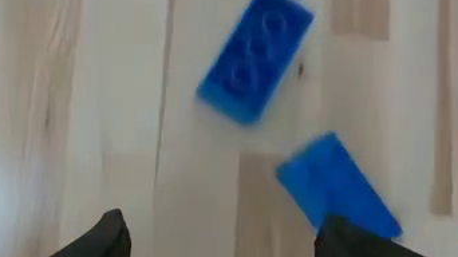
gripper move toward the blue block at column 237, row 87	Right 17 millimeters; up 17 millimeters; forward 110 millimeters.
